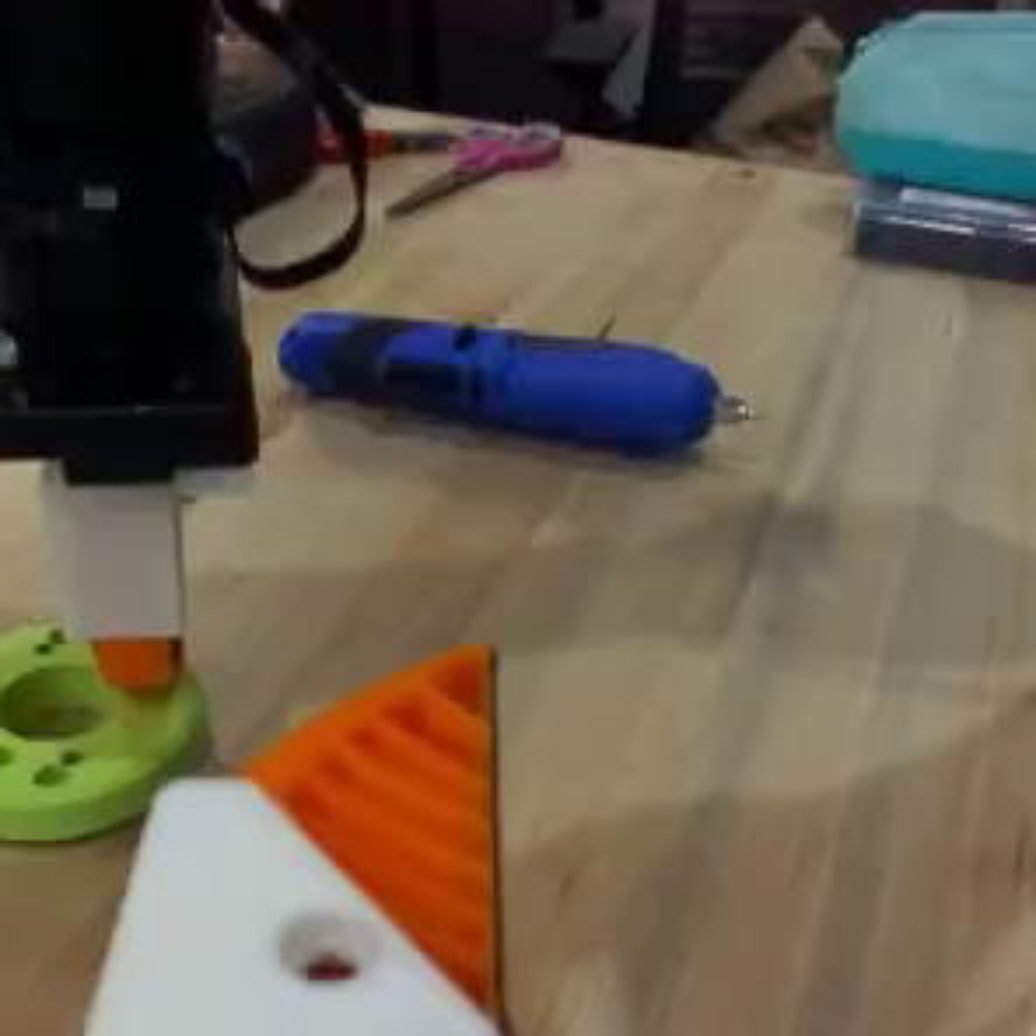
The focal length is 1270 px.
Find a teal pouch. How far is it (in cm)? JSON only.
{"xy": [1030, 106], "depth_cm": 73.4}
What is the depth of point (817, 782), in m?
0.411
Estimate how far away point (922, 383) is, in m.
0.645
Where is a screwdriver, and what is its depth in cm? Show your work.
Pixel: (610, 397)
Endpoints: (283, 356), (748, 414)
Apparent size = √((748 - 283)² + (414 - 356)²) = 469 px
Real size ≈ 22.2 cm
Distance = focal length · real size / apparent size = 1270 · 22.2 / 469 = 60.1 cm
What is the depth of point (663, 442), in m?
0.564
